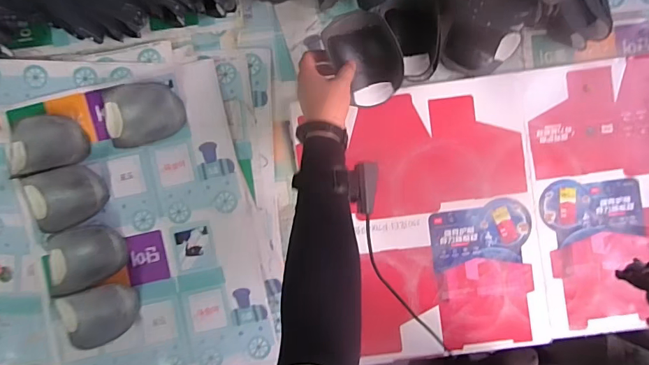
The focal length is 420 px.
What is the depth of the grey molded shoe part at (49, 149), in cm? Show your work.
Edges: (9, 145), (90, 145)
Physical span: about 13.8 cm
Span in the image = 90 - 9 = 81 px
Depth = focal length * physical span / span in the image = 420 * 13.8 / 81 = 71.6 cm
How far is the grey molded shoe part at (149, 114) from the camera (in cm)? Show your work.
Edges: (103, 115), (186, 115)
Physical span: about 14.1 cm
Span in the image = 186 - 103 = 83 px
Depth = focal length * physical span / span in the image = 420 * 14.1 / 83 = 71.3 cm
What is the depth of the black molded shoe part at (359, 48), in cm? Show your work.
Edges: (343, 14), (388, 99)
Physical span: about 14.4 cm
Span in the image = sqrt((388 - 343)^2 + (99 - 14)^2) = 96 px
Depth = focal length * physical span / span in the image = 420 * 14.4 / 96 = 63.0 cm
